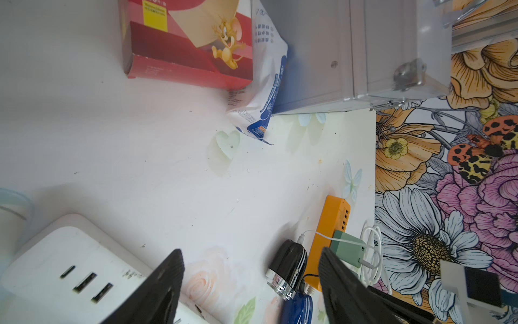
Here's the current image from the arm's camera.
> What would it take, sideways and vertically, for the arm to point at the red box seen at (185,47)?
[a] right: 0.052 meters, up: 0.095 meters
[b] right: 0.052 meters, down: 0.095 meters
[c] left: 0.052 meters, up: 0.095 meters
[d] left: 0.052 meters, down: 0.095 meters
[c]
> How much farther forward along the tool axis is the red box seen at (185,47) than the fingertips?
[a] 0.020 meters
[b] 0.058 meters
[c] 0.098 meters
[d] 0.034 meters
[c]
